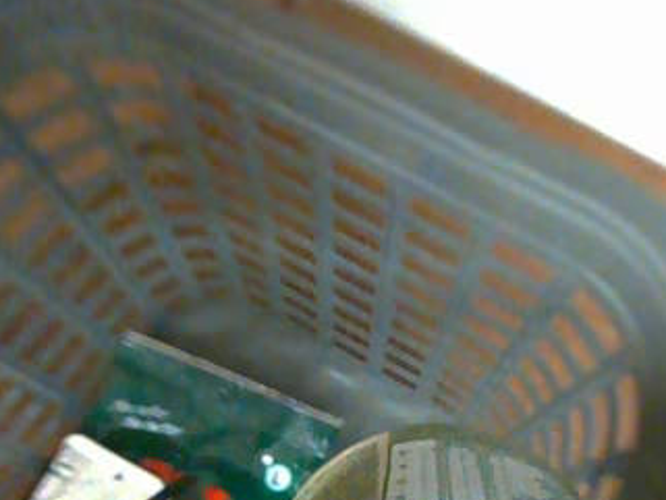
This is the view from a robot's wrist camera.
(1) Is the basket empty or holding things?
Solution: The basket is holding a few things.
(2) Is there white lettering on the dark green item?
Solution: Yes, there is blurry white lettering on it.
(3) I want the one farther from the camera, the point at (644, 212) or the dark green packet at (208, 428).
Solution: the dark green packet at (208, 428)
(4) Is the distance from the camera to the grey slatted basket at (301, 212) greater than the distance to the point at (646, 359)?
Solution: yes
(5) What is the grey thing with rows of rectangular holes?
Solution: It is a basket, apparently plastic.
